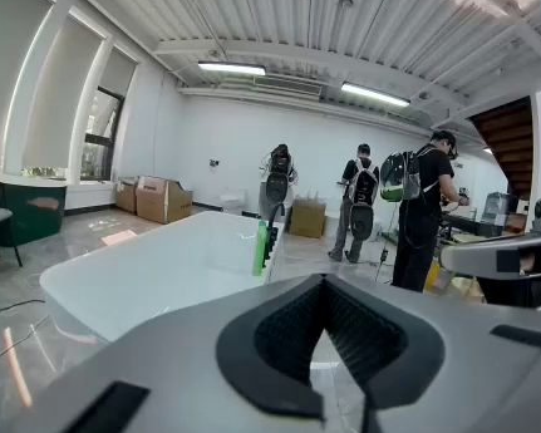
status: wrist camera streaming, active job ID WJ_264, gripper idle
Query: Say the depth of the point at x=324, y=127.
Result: Relative to the camera, the point at x=324, y=127 sits at a depth of 3.49 metres.
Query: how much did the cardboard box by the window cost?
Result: I can't tell what the box cost from a photo.
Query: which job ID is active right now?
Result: The active job ID is WJ_264.
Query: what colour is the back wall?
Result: The back wall is white.
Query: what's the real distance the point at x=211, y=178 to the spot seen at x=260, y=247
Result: The spot seen at x=260, y=247 lies at a distance from the point at x=211, y=178 of about 3.70 metres.
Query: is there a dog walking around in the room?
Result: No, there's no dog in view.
